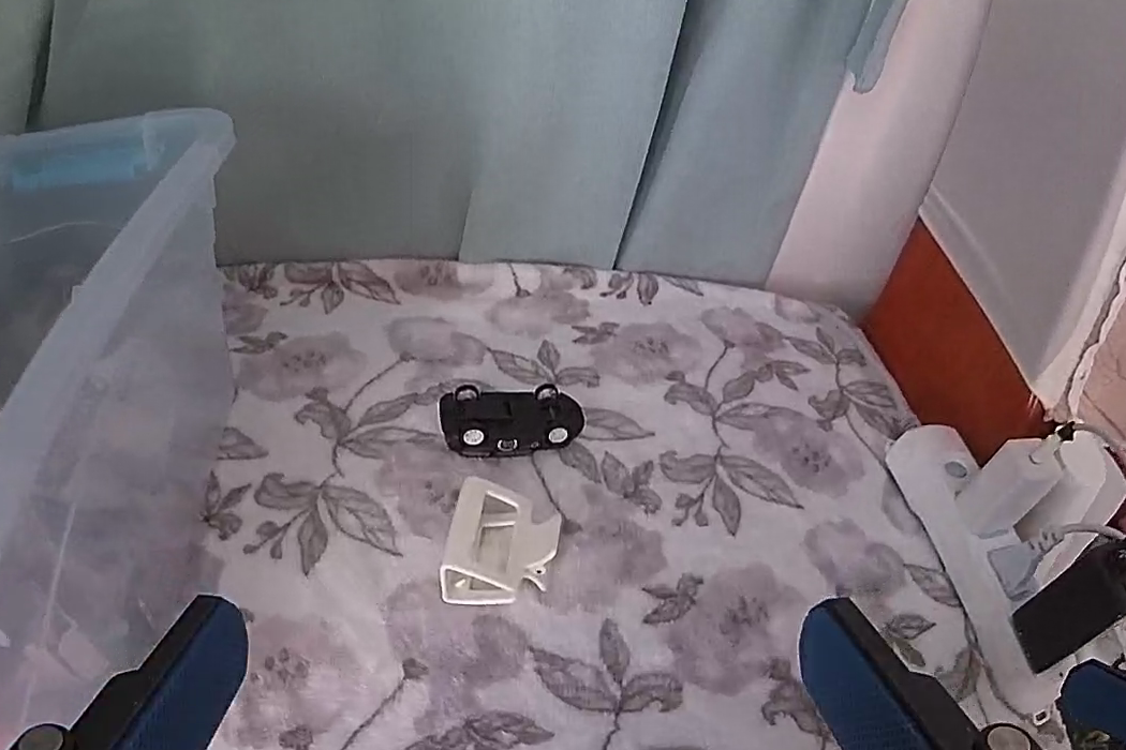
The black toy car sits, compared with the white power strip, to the left in the photo.
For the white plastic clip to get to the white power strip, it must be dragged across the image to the right.
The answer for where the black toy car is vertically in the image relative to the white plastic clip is up.
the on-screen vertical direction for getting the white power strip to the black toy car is up
